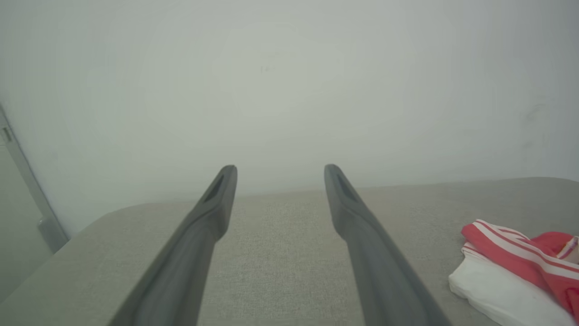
Can you tell how far the pale wall at (289, 67) is from the camera in meters? A rough figure will do. Number only.

0.54

Which one is farther, camera-wise: the spot at (112, 135) or the garment at (511, 281)?

spot at (112, 135)

Need the closer of the spot at (444, 303) and the spot at (272, 109) to the camera.

spot at (444, 303)

which is deeper the spot at (325, 67) or the spot at (287, 310)

spot at (325, 67)

The spot at (444, 303) is how far from the garment at (511, 281) in meters? A rough figure will do. Number only.

0.07

Looking at this photo, what's the depth of the spot at (307, 157) in meters? A rough figure will do. Number only.

0.62

Distance, the spot at (272, 109) to the spot at (325, 67) in meters? A rough figure will do. Number only.

0.17

Say the depth of the spot at (70, 136). (Unit: meters) A rough figure will do. Number only.

0.57

